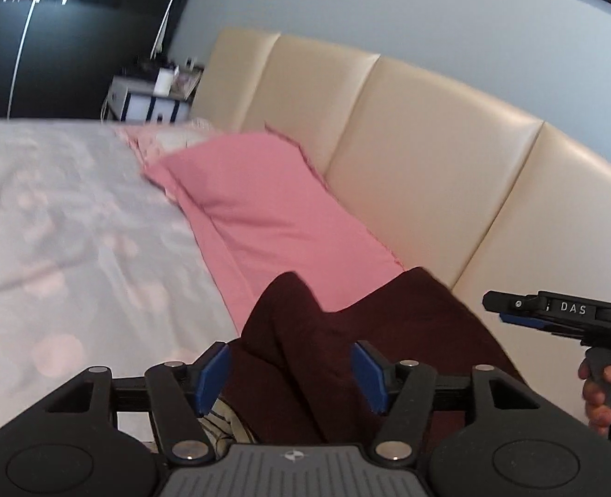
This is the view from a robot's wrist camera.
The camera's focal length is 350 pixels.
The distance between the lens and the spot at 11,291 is 36cm.
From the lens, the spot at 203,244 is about 68cm away.
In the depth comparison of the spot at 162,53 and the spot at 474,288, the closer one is the spot at 474,288.
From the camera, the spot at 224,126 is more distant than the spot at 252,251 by 69cm.
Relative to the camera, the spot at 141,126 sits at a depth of 115cm.
